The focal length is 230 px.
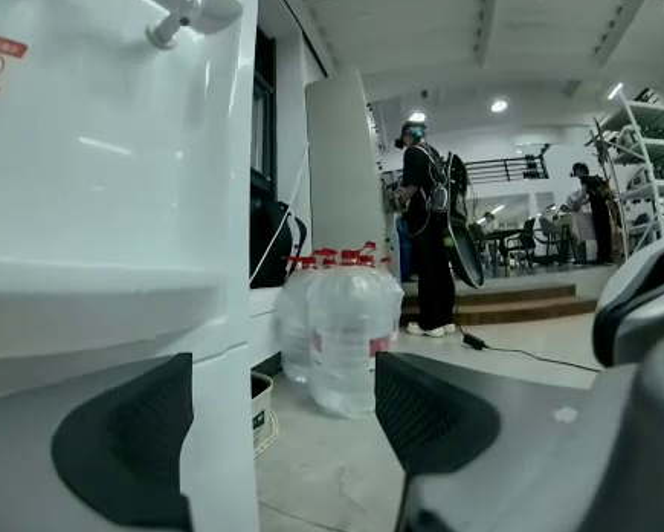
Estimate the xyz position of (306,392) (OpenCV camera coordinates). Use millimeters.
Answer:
(-82, 475, 815)

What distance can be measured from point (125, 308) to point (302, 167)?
4.698 ft

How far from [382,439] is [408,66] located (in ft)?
11.30

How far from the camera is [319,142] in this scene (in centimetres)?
135.5

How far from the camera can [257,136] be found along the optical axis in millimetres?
1373

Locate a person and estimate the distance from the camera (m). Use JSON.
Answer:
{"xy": [428, 236], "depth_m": 1.523}

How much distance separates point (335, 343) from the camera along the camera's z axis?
2.298 feet

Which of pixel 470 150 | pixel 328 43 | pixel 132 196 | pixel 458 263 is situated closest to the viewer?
pixel 132 196

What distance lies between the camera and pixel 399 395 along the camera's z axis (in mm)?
81

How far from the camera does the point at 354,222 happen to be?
128.9 cm

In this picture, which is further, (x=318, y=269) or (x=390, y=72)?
(x=390, y=72)

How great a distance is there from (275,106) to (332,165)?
27.62 inches

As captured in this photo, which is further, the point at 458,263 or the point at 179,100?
the point at 458,263

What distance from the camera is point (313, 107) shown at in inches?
54.05

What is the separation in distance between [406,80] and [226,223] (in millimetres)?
3304

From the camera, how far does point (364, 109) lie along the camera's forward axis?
50.49 inches

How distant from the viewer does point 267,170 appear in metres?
1.40

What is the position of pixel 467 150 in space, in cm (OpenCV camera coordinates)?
(343.4, -271.0, 507.7)
